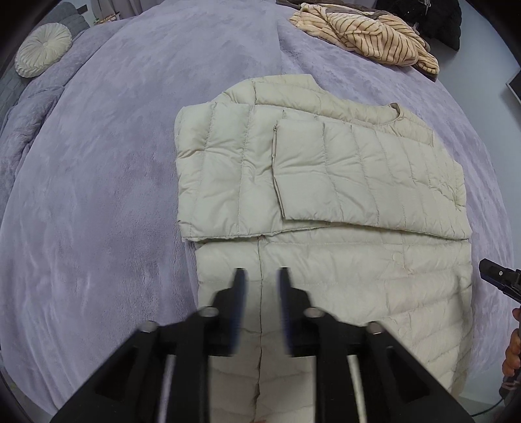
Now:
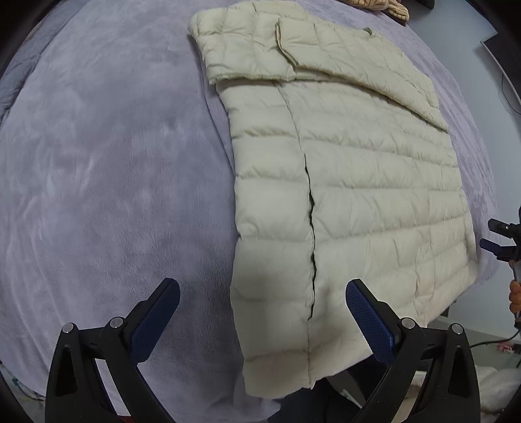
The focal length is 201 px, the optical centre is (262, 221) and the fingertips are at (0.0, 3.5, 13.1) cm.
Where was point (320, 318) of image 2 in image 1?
out of view
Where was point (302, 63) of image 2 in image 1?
[290, 216]
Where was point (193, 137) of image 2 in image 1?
[170, 293]
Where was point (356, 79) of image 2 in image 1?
[362, 223]
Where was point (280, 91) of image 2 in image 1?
[260, 255]
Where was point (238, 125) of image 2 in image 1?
[204, 304]
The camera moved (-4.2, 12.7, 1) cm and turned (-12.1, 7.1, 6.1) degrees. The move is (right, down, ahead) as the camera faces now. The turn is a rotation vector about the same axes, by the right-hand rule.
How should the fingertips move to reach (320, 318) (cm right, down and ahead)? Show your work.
Same point in image 1: out of view, so can't triangulate
Estimated depth ≈ 14.5 cm
Right of the camera ≈ 4.8 cm
Down from the camera ≈ 7.9 cm
Offset = (right, down, depth) - fingertips = (4.8, 7.9, 14.5) - (0.0, 3.5, 13.1) = (4.8, 4.4, 1.4) cm
Between the fingers? no
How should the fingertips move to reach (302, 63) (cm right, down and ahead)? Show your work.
Same point in image 1: (290, 216)
Lens distortion: too large to triangulate
Estimated depth ≈ 16.8 cm
Right of the camera ≈ 4.5 cm
Down from the camera ≈ -17.4 cm
Offset = (right, down, depth) - fingertips = (4.5, -17.4, 16.8) - (0.0, 3.5, 13.1) = (4.5, -20.9, 3.7) cm
Between the fingers? no
